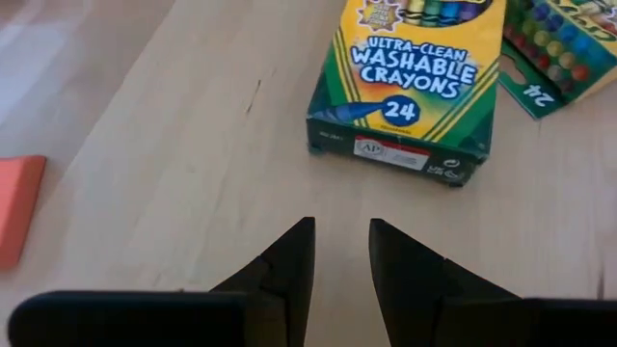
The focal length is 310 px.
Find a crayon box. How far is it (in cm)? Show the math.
Location: (401, 107)
Edges: (320, 75), (494, 94)
Size in the image = √((494 − 320)² + (94 − 75)²) = 175 px
Real size ≈ 7.2 cm
Distance = focal length × real size ÷ size in the image = 310 × 7.2 ÷ 175 = 12.8 cm
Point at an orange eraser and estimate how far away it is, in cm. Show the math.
Location: (20, 169)
Edges: (22, 156), (22, 248)
Size in the image = 248 − 156 = 92 px
Real size ≈ 4.2 cm
Distance = focal length × real size ÷ size in the image = 310 × 4.2 ÷ 92 = 14.2 cm
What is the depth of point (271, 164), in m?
0.148
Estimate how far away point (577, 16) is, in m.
0.142
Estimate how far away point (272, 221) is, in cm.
13.7
